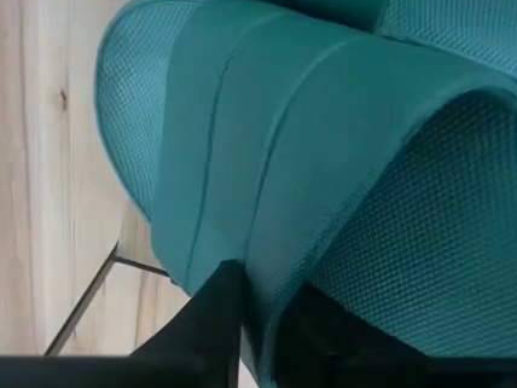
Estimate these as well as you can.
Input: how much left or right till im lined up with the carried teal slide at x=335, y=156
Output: 15 millimetres right
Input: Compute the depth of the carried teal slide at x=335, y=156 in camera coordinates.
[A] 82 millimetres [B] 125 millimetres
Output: A
